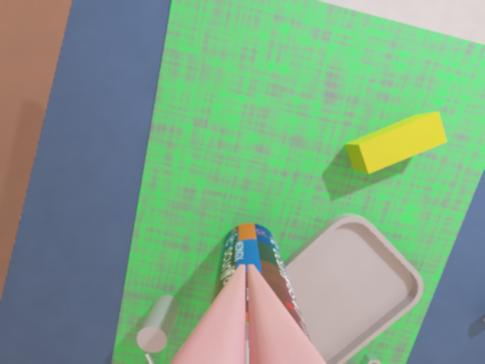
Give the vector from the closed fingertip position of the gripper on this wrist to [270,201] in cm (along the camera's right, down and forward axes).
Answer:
(2.5, -2.1, 11.8)

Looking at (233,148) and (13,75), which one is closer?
(233,148)

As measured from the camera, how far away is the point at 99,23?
0.201 m

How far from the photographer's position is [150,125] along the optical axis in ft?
0.706

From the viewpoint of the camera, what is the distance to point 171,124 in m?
0.213

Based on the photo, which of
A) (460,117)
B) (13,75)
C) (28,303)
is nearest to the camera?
(460,117)

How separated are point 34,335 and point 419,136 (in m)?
0.415

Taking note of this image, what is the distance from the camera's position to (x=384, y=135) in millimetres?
189

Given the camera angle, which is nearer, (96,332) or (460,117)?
(460,117)

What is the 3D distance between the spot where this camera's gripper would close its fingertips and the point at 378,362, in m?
0.243

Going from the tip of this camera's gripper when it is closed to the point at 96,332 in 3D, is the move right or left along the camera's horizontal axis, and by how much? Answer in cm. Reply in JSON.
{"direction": "left", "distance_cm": 15.5}

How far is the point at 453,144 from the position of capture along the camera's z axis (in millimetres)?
217

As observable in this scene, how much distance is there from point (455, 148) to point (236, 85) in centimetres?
20.7

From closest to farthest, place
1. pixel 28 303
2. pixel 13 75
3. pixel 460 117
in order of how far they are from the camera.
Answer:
pixel 460 117, pixel 28 303, pixel 13 75

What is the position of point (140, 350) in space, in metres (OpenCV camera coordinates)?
(-0.108, 0.178, 0.251)

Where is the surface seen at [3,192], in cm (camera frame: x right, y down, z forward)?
(-43.4, 1.8, 43.1)

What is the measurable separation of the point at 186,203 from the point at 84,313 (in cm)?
16.2

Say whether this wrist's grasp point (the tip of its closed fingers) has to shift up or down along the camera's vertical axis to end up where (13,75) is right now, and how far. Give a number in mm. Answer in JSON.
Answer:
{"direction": "up", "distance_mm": 207}

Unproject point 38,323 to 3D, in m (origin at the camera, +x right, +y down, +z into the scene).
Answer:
(-0.213, 0.148, 0.248)

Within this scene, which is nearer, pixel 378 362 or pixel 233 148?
pixel 233 148

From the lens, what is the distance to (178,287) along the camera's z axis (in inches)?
9.43

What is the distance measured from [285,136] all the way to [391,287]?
0.183 metres

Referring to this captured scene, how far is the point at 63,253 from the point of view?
0.236 metres

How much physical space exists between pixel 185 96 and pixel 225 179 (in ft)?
0.265

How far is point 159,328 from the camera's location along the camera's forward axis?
0.200 meters

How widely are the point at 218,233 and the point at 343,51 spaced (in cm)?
19.6

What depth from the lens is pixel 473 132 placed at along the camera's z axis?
21.5 centimetres
